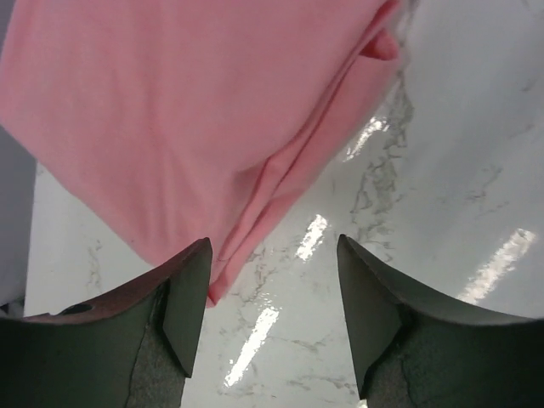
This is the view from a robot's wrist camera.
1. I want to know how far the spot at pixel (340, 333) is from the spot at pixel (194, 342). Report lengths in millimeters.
Just about 105 mm.
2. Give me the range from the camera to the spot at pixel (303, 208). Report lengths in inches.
Somewhere near 7.4 in.
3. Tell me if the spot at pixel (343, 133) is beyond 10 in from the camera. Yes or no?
no
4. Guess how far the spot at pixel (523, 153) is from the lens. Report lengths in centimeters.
Its depth is about 13.7 cm.
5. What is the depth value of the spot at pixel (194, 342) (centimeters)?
Maybe 12.3 cm.
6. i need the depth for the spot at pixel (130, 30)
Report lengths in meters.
Maybe 0.180 m.
